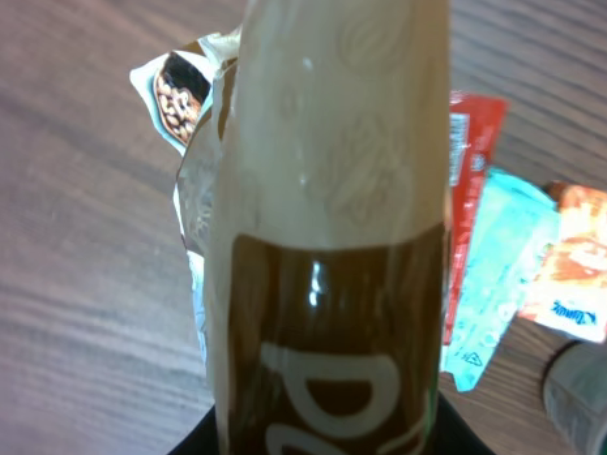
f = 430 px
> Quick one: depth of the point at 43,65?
23.2 cm
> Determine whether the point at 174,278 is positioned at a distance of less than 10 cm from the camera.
no
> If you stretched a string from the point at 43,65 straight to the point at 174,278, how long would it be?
13.1 cm
